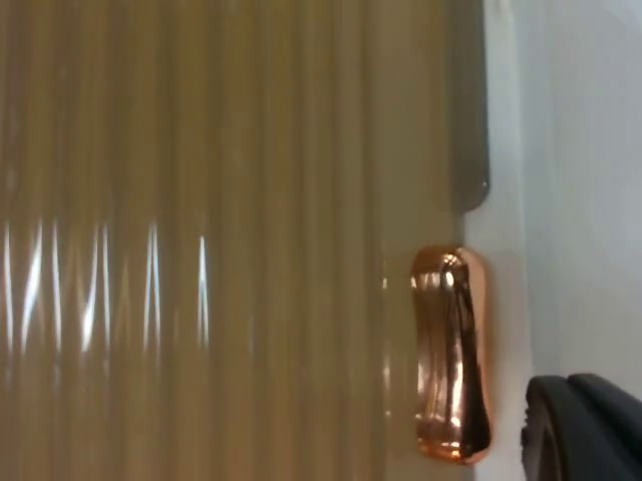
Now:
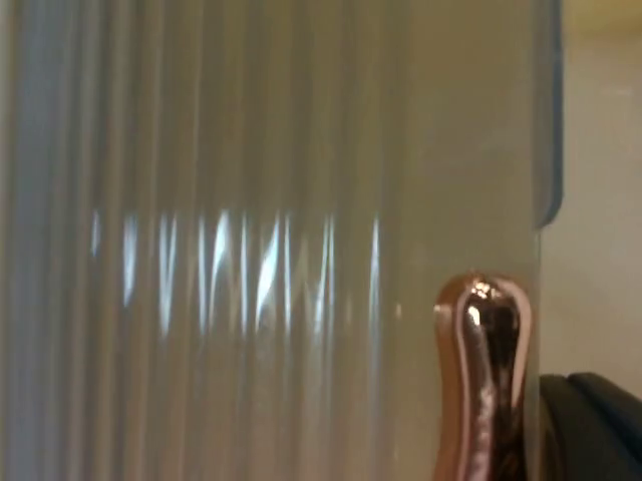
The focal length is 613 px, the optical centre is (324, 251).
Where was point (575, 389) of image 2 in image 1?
on the gripper
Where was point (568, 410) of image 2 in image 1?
on the gripper
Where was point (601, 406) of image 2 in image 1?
on the gripper
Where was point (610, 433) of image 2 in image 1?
on the gripper
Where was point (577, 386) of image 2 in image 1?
on the gripper
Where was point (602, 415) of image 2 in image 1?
on the gripper
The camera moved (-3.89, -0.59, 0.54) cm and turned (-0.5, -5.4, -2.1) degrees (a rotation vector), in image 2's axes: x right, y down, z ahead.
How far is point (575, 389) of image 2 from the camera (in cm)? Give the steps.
Same point in image 1: it moves with the camera, so can't triangulate
Estimated depth: about 11.0 cm
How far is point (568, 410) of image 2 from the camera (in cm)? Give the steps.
Same point in image 1: it moves with the camera, so can't triangulate
Estimated depth: about 10.1 cm
